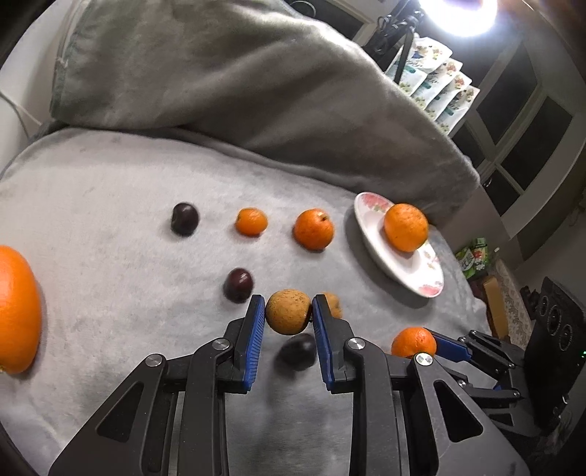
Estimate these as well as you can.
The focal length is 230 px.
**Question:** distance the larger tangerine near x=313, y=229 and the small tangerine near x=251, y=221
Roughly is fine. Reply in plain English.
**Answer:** Just about 6 centimetres.

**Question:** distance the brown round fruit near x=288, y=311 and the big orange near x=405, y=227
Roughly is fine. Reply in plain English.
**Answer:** Just about 24 centimetres.

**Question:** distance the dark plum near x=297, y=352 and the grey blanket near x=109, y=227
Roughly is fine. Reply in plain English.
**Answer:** Just about 17 centimetres.

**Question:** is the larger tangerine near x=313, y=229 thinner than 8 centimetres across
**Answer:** yes

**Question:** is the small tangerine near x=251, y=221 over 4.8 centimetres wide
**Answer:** no

